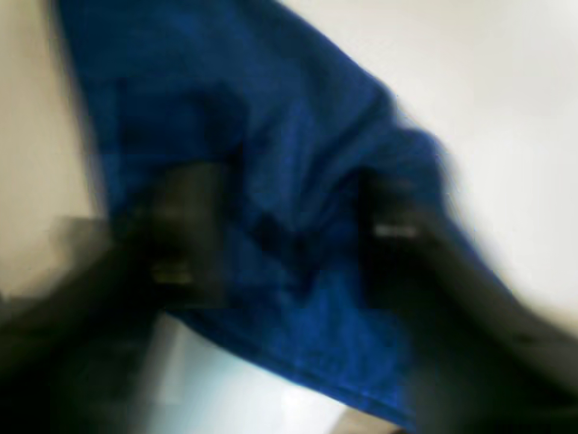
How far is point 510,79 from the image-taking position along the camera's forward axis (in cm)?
10.0

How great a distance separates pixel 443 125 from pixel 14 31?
0.438 ft

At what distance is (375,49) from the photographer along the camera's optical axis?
0.322 feet

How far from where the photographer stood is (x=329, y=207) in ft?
0.327

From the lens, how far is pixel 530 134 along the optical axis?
0.340 feet

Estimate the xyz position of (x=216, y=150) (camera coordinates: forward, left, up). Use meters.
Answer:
(0.100, 0.022, 0.020)

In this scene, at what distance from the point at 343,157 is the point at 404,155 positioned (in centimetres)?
1.7

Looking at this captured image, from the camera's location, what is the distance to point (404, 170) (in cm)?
9.7

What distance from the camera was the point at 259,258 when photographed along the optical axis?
0.103 m

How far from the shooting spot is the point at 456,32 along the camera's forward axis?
9.8cm

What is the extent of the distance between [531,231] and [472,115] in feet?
0.143

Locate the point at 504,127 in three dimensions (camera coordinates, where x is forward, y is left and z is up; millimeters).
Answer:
(103, -67, 28)

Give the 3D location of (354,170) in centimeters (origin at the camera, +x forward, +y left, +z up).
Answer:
(9.7, -1.9, 1.4)

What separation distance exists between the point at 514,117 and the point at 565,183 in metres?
0.028

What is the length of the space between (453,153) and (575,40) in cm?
4.7

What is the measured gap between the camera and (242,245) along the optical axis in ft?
0.337

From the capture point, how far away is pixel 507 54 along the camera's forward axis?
9.9 centimetres

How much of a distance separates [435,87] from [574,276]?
8.1cm
